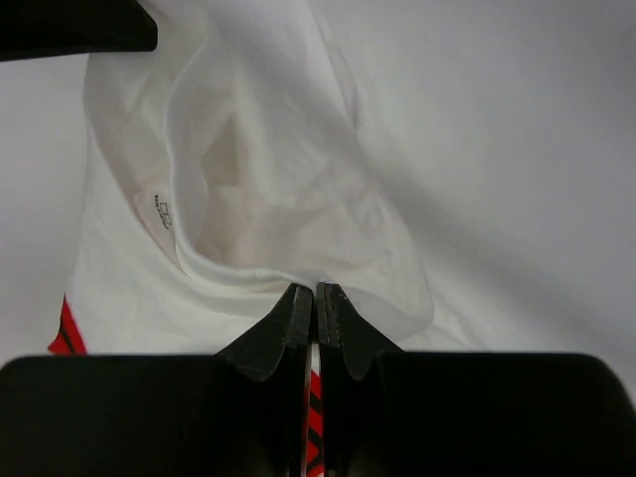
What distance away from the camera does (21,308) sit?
31.7 centimetres

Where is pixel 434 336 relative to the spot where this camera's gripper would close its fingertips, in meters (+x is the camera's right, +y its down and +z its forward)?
(0.090, 0.054, 0.143)

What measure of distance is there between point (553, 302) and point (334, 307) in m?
0.246

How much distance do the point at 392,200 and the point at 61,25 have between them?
0.219m

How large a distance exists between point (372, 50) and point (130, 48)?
7.17 inches

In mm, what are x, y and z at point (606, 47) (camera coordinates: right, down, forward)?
(211, -137, 280)

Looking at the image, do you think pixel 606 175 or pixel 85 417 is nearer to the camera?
pixel 85 417

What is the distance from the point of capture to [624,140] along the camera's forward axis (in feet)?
0.919

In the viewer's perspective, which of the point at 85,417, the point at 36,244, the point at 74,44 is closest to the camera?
the point at 85,417

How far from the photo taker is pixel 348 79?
290 mm

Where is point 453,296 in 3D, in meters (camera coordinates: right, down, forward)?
(0.104, 0.044, 0.291)

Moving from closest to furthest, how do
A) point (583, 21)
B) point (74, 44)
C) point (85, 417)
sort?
point (85, 417) < point (74, 44) < point (583, 21)

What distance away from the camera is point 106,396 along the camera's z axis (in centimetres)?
3.1

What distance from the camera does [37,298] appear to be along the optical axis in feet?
1.035

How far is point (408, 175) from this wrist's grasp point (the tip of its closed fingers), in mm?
173

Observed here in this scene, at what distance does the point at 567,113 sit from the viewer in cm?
28.2

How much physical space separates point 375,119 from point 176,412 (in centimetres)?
28.7

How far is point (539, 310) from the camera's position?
0.940 ft

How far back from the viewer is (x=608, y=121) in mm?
281

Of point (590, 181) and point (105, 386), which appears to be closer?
point (105, 386)

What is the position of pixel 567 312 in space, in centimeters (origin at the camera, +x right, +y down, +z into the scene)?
(18.6, 5.6, 28.5)

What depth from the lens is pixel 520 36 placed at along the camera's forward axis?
28.4 centimetres

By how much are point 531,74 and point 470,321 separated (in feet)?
0.615

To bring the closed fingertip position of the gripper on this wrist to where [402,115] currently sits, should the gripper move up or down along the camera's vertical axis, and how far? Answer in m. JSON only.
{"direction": "up", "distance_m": 0.111}

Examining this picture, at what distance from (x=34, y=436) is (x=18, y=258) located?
0.362 m

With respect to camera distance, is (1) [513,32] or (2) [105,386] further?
(1) [513,32]

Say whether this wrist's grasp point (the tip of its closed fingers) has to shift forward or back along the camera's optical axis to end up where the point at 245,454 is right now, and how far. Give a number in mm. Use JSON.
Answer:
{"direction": "back", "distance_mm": 113}
